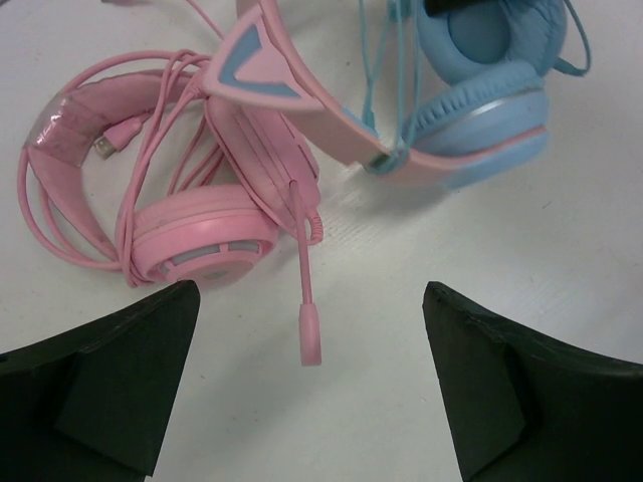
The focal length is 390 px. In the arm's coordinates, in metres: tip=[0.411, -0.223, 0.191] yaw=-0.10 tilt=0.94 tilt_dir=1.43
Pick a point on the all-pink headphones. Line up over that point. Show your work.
All-pink headphones: at (192, 226)
Spot straight below the gripper: (308, 283)
Gap right in the image: about -0.069 m
Gap up in the image: about 0.033 m
Image right, in the arm's axes = (cos(yaw), sin(yaw)) = (cos(-0.10), sin(-0.10)) = (0.995, -0.100)
Image up, in the arm's axes = (-sin(yaw), cos(yaw)) = (0.100, 0.995)
Move = gap right * image right + gap up * image up = -0.069 * (0.995, -0.100) + 0.033 * (0.100, 0.995) = (-0.065, 0.040) m
Goal = tip + move = (0.411, -0.223) + (-0.065, 0.040) = (0.346, -0.183) m
Length of the move = sqrt((-0.065)^2 + 0.040^2) = 0.076 m
Already lined up (within 0.02 m)? 0.076 >= 0.02, so no
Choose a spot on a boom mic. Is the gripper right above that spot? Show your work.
Boom mic: at (308, 302)
Spot straight below the gripper: (308, 283)
Gap right in the image: about 0.000 m
Gap up in the image: about -0.010 m
Image right, in the arm's axes = (cos(yaw), sin(yaw)) = (cos(-0.10), sin(-0.10)) = (0.995, -0.100)
Image up, in the arm's axes = (-sin(yaw), cos(yaw)) = (0.100, 0.995)
Move = gap right * image right + gap up * image up = 0.000 * (0.995, -0.100) + (-0.010) * (0.100, 0.995) = (-0.001, -0.010) m
Goal = tip + move = (0.411, -0.223) + (-0.001, -0.010) = (0.410, -0.233) m
Length of the move = sqrt((-0.001)^2 + (-0.010)^2) = 0.010 m
Lined up (within 0.02 m)? 0.010 < 0.02, so yes
